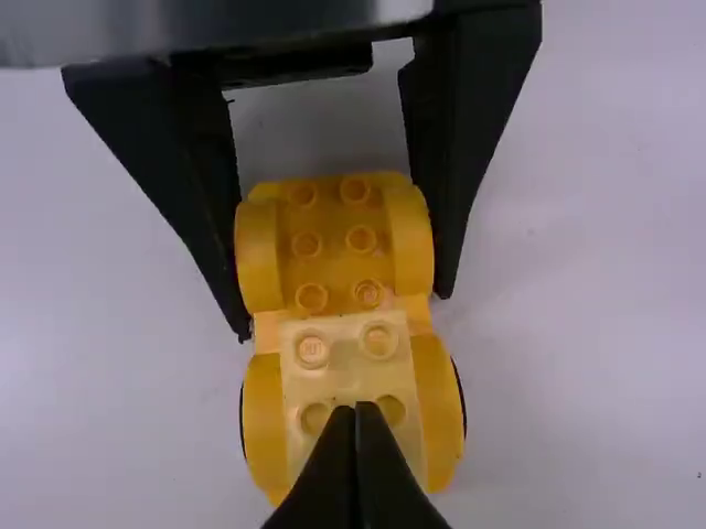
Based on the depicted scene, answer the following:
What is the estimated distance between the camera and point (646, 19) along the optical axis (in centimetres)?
17.3

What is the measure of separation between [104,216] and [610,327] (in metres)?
0.177

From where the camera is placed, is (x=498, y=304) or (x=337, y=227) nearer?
(x=337, y=227)

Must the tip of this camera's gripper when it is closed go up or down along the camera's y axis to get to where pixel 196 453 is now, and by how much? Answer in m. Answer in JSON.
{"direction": "down", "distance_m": 0.022}

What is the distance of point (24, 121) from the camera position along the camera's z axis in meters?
0.162

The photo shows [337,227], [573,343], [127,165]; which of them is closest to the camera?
[127,165]

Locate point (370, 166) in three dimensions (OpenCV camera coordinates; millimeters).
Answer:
(6, -37, 157)

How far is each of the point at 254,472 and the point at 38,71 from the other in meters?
0.175

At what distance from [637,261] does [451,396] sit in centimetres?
9.3

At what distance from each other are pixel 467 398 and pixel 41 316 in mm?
142

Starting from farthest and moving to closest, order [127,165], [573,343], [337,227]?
1. [573,343]
2. [337,227]
3. [127,165]

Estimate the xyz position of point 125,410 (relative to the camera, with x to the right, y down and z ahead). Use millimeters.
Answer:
(-72, 44, 135)

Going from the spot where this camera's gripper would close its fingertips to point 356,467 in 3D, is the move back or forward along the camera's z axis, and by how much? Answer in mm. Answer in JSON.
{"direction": "back", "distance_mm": 26}

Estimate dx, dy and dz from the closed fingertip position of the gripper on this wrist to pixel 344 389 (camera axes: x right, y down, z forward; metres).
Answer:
(-0.003, -0.008, 0.002)

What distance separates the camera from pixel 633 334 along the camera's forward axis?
0.459 feet

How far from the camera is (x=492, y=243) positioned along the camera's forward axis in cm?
14.8

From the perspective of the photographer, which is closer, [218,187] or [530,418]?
[218,187]

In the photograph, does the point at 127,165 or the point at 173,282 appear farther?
the point at 173,282

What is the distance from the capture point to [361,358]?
0.099 m

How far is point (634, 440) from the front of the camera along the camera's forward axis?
0.131 m

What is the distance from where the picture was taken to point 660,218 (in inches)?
5.92

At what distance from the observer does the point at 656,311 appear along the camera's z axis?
14.2cm

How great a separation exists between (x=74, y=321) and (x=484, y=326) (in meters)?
0.136

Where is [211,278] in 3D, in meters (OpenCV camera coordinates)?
(-0.038, 0.002, 0.113)

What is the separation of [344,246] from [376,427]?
53mm

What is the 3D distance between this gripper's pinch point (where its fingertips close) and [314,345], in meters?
0.021

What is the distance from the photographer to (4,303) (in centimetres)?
14.4
